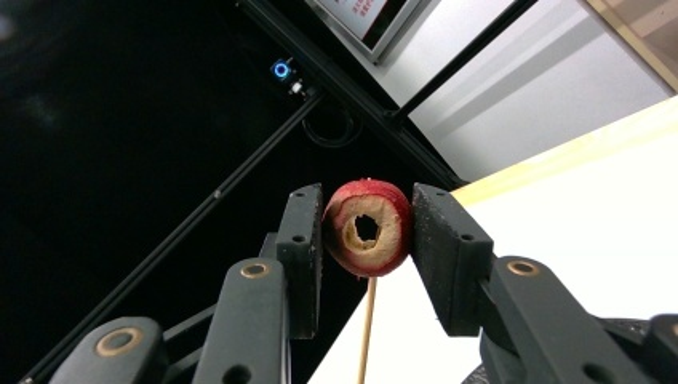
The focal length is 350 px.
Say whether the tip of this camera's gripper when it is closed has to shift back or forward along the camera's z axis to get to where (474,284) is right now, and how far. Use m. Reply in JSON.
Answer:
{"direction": "back", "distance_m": 0.039}

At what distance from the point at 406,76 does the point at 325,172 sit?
632mm

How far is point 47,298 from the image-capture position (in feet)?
3.50

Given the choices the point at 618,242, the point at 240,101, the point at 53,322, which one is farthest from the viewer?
the point at 240,101

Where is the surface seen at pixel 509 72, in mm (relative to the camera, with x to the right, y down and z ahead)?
(706, -490, 1426)

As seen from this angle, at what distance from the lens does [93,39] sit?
1.23 meters

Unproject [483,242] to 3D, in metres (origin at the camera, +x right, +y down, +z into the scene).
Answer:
(0.029, 0.010, 0.070)

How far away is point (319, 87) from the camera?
5.213 ft

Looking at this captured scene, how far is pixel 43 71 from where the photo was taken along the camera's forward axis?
115.4 cm

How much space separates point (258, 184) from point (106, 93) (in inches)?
24.50

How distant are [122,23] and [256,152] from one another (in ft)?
2.23

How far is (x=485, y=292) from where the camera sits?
0.226 ft

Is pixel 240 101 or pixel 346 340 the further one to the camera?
pixel 240 101

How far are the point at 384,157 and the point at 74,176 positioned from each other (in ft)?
4.05

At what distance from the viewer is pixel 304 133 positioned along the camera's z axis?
5.163ft

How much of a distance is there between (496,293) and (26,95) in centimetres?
152.5

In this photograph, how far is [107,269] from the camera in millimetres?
1141

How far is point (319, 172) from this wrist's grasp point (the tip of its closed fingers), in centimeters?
145.1

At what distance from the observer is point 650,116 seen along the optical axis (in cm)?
34.3

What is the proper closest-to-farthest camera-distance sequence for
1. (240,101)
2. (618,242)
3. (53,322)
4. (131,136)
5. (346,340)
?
(618,242) → (346,340) → (53,322) → (131,136) → (240,101)

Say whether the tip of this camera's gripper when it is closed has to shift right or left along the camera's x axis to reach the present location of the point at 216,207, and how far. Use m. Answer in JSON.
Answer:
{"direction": "left", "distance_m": 0.462}

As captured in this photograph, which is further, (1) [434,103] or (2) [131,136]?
(1) [434,103]

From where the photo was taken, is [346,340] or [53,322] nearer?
[346,340]

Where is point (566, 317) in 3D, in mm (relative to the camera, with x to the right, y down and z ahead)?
(36, 20, 54)

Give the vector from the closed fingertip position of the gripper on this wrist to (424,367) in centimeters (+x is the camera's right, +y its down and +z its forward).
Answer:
(7.2, 15.8, 21.2)

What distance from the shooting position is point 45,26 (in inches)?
46.31

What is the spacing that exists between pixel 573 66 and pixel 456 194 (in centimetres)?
105.4
